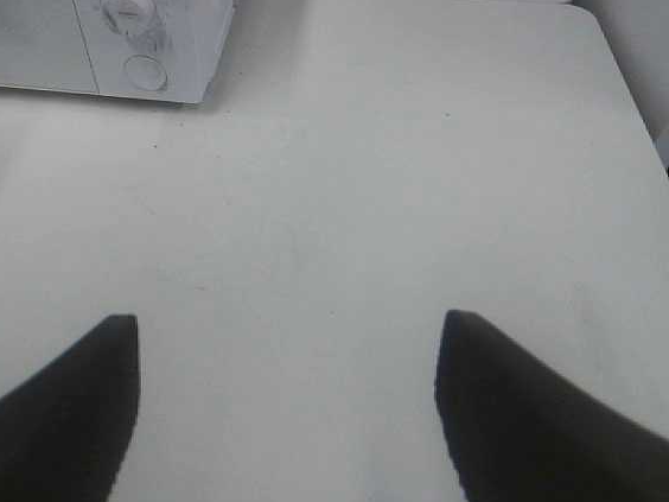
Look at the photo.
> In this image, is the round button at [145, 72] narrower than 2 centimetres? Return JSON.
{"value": false}
